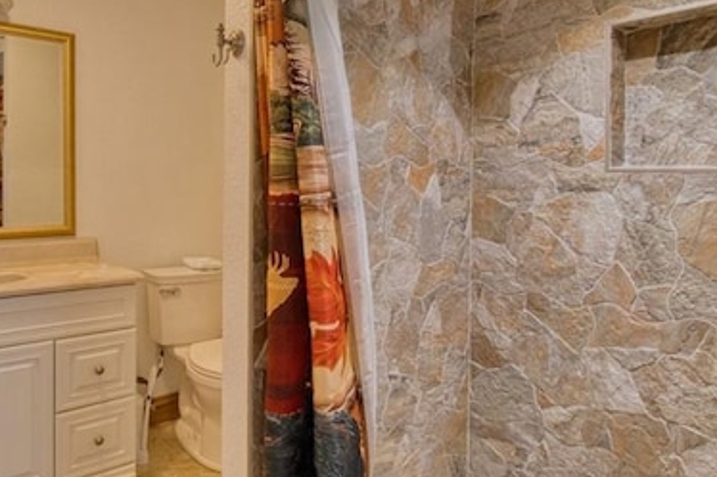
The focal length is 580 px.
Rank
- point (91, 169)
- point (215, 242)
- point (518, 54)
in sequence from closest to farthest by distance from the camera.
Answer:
point (518, 54) < point (91, 169) < point (215, 242)

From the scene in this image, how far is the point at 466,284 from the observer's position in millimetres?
2172

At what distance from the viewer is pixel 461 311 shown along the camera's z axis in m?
2.17

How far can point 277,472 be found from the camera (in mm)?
1438

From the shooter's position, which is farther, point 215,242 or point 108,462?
point 215,242

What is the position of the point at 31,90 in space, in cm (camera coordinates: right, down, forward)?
(-145, -66, 238)

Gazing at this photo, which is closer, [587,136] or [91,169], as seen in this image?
[587,136]

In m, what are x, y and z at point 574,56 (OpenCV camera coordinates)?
(0.66, -0.57, 1.88)

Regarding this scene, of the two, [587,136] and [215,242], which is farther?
[215,242]

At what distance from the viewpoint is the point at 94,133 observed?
8.48 feet

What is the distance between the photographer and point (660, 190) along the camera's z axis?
1.76 meters

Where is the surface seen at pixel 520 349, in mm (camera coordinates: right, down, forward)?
(531, 368, 2082)

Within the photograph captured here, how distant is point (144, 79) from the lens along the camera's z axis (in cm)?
272

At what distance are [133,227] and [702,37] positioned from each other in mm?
2356

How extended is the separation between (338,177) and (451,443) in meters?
1.24

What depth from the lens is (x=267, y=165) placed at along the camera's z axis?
1482 mm

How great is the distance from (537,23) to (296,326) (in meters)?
1.29

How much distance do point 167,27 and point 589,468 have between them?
8.33 feet

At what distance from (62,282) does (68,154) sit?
74cm

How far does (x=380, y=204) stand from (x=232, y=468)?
0.87 meters

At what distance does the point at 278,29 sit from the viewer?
1.34 meters

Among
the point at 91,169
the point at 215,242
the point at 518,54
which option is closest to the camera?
the point at 518,54

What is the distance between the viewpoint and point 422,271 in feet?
6.55
